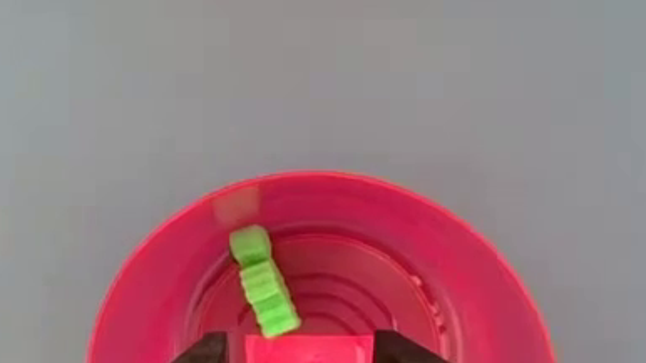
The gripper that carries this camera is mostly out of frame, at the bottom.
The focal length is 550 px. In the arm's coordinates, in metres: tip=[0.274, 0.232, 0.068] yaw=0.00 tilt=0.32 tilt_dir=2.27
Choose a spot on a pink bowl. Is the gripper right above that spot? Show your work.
Pink bowl: at (387, 266)
Spot straight below the gripper: (331, 297)
Offset right in the picture ≈ 0.017 m
Offset up in the picture ≈ 0.011 m
Picture right, in the arm's axes = (cos(yaw), sin(yaw)) = (cos(0.00), sin(0.00)) = (1.000, 0.000)
Picture up, in the arm's axes = (-sin(yaw), cos(yaw)) = (0.000, 1.000)
Move = offset right × picture right + offset up × picture up = 0.017 × (1.000, 0.000) + 0.011 × (0.000, 1.000) = (0.017, 0.011) m
New position = tip + move = (0.274, 0.232) + (0.017, 0.011) = (0.291, 0.243) m
Length of the move = √(0.017² + 0.011²) = 0.02025 m
Lined up (within 0.02 m)? 0.02025 ≥ 0.02, so no
